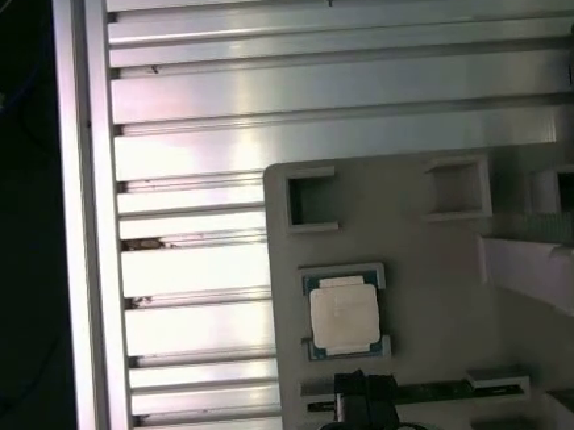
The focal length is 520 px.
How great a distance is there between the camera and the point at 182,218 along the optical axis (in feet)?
1.189

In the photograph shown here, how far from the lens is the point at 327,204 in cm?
34.8

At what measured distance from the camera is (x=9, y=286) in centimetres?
119.5

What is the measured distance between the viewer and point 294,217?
0.321 metres

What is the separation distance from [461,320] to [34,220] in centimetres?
108.4

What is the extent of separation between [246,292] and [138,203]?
0.314 feet

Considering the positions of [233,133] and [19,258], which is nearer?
[233,133]

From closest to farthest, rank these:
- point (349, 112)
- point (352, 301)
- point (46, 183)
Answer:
point (352, 301) → point (349, 112) → point (46, 183)

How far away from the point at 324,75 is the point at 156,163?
5.12 inches

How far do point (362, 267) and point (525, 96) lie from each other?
0.165m

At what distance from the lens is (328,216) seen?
0.348m

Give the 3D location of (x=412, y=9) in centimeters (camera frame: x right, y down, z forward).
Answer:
(8.7, -14.3, 35.1)

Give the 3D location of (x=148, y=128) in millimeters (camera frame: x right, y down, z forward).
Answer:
(-95, -60, 366)

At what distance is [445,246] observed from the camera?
1.122 feet

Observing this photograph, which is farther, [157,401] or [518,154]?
[157,401]

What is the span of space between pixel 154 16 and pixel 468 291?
0.286m

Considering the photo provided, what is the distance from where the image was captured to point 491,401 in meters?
0.338

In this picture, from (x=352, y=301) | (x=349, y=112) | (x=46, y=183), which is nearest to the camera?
(x=352, y=301)

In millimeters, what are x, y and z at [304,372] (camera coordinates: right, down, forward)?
(12, 104, 347)

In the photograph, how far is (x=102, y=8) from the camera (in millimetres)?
366

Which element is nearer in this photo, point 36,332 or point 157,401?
point 157,401

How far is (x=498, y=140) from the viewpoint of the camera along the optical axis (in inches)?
13.57

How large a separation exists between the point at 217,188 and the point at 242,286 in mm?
68
